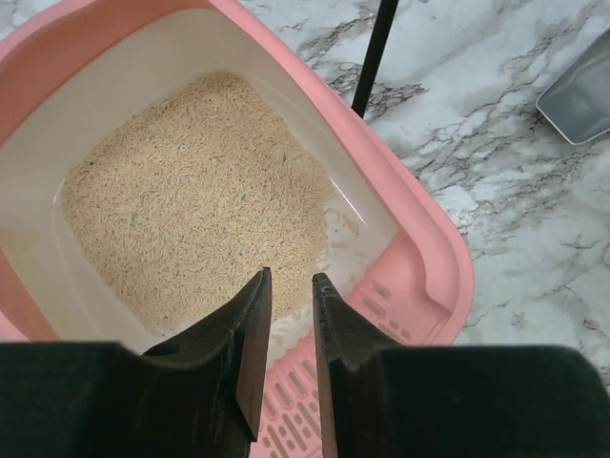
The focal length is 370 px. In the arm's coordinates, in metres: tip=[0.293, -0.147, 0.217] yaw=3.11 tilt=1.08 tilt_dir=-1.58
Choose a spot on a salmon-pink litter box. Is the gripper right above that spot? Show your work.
Salmon-pink litter box: at (90, 62)
Going straight down, the gripper lands at: (311, 297)
Offset right in the picture ≈ -0.177 m
Offset up in the picture ≈ 0.188 m
Picture right, in the arm's axes = (cos(yaw), sin(yaw)) = (cos(3.11), sin(3.11)) = (-1.000, 0.032)
Picture up, in the arm's axes = (-sin(yaw), cos(yaw)) = (-0.032, -1.000)
Move = offset right * picture right + offset up * picture up = -0.177 * (-1.000, 0.032) + 0.188 * (-0.032, -1.000) = (0.171, -0.194) m
Goal = tip + move = (0.293, -0.147) + (0.171, -0.194) = (0.464, -0.341) m
Length of the move = sqrt(0.171^2 + (-0.194)^2) = 0.259 m
Lined up (within 0.02 m)? 0.259 >= 0.02, so no
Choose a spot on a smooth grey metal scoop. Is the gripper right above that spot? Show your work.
Smooth grey metal scoop: at (575, 104)
Going straight down, the gripper lands at: (311, 297)
Offset right in the picture ≈ 0.255 m
Offset up in the picture ≈ 0.179 m
Picture right, in the arm's axes = (cos(yaw), sin(yaw)) = (cos(3.11), sin(3.11)) = (-1.000, 0.032)
Picture up, in the arm's axes = (-sin(yaw), cos(yaw)) = (-0.032, -1.000)
Move = offset right * picture right + offset up * picture up = 0.255 * (-1.000, 0.032) + 0.179 * (-0.032, -1.000) = (-0.261, -0.171) m
Goal = tip + move = (0.293, -0.147) + (-0.261, -0.171) = (0.032, -0.318) m
Length of the move = sqrt((-0.261)^2 + (-0.171)^2) = 0.312 m
Lined up (within 0.02 m)? 0.312 >= 0.02, so no
